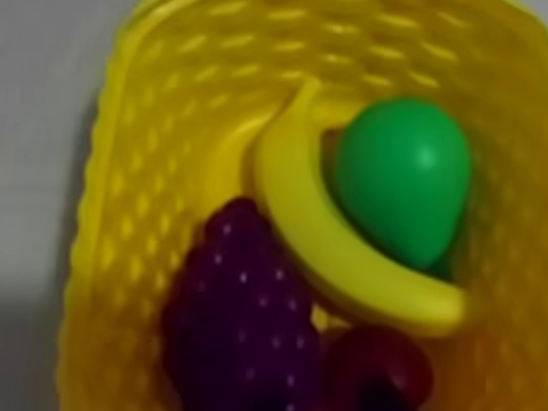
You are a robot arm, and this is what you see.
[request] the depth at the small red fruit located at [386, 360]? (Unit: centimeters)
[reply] 26.5
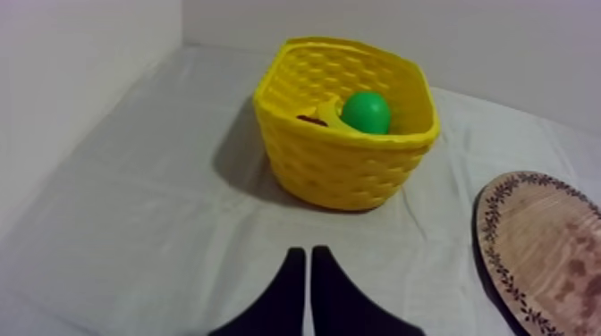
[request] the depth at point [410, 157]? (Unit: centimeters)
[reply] 32.1
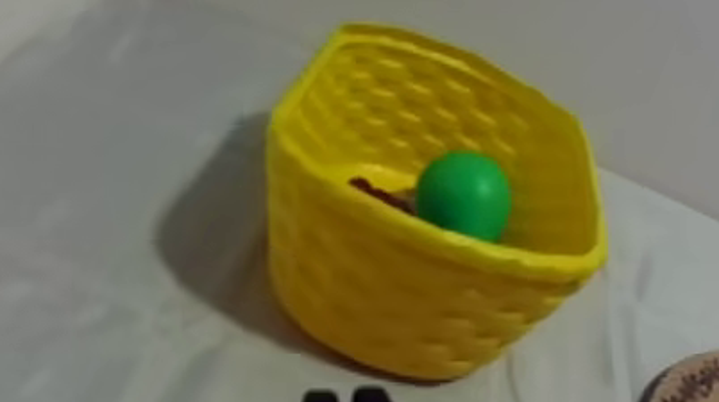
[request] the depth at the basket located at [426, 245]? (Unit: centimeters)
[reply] 31.2
